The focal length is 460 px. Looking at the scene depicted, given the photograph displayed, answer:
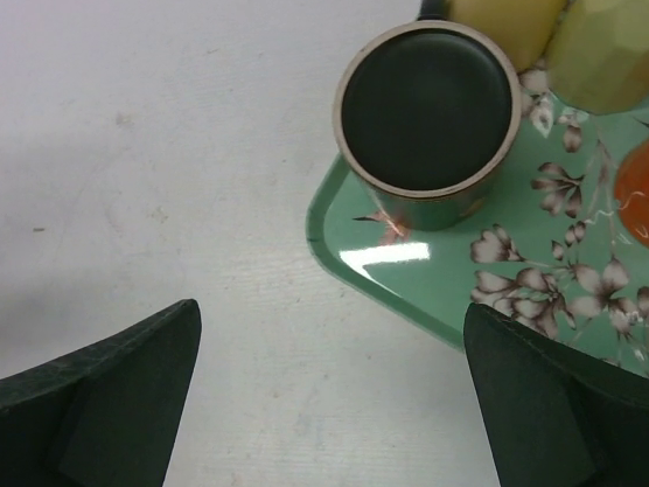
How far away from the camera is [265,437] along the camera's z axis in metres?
0.364

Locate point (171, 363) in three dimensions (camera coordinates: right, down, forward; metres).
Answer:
(-0.041, 0.032, 0.124)

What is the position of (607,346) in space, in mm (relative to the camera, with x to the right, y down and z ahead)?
(200, 72, 312)

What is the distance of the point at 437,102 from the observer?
0.820 ft

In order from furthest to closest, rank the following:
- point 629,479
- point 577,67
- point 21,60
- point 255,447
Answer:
1. point 21,60
2. point 255,447
3. point 577,67
4. point 629,479

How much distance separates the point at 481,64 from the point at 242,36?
0.798ft

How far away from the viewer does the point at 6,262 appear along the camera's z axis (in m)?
0.438

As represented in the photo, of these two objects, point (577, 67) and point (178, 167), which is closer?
point (577, 67)

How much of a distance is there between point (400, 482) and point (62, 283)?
339 mm

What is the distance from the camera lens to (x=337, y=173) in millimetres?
368

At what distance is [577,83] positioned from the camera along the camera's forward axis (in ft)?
1.023

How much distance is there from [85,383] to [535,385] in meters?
0.088

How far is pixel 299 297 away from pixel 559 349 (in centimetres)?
28.3

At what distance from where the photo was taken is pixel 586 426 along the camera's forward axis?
0.246 feet

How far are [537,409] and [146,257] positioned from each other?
1.217ft

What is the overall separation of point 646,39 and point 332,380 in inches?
11.81

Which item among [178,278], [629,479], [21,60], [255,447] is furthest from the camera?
[21,60]

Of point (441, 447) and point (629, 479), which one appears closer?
point (629, 479)

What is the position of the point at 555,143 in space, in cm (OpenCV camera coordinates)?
(17.2, -7.5, 33.7)

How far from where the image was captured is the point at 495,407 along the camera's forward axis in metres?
0.118

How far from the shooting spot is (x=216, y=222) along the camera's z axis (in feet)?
1.294

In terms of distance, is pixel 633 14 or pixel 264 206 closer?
pixel 633 14

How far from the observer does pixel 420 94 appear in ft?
0.829
